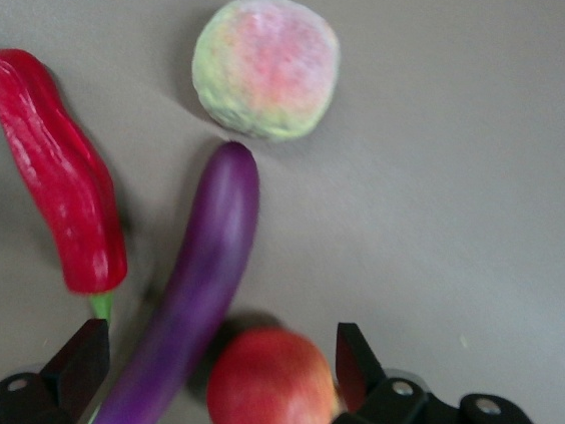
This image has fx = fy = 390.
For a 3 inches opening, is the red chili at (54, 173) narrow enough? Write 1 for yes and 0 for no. 1
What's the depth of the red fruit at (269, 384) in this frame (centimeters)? 20.1
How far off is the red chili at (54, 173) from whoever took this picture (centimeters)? 18.7
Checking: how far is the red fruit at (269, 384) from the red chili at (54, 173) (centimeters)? 15.2
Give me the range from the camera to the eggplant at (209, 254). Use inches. 8.2
